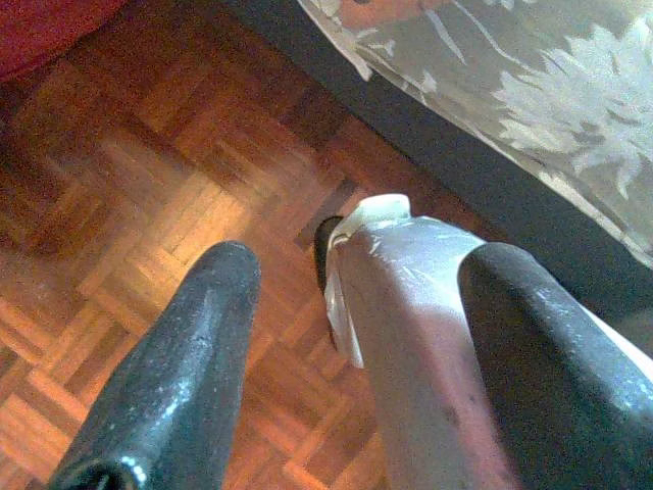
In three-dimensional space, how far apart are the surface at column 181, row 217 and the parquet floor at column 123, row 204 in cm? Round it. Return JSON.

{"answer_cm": 8}

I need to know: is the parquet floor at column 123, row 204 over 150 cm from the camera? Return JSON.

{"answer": false}

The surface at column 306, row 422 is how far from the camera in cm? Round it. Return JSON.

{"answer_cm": 61}

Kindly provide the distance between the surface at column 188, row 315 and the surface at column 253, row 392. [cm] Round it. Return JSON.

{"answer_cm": 59}

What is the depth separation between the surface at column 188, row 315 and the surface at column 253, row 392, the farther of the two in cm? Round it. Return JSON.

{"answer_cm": 54}

